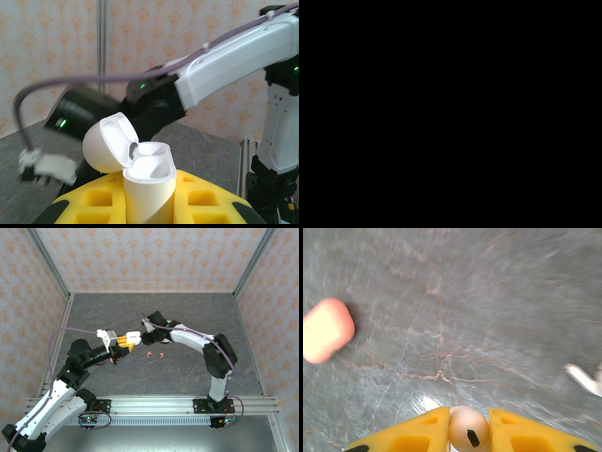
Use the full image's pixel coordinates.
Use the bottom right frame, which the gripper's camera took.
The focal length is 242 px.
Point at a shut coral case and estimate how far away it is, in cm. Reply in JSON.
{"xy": [324, 330], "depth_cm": 21.1}
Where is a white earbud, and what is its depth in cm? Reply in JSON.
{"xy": [468, 429], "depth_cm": 8.2}
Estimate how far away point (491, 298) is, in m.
0.180
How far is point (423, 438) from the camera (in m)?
0.070
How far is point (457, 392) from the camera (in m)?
0.184
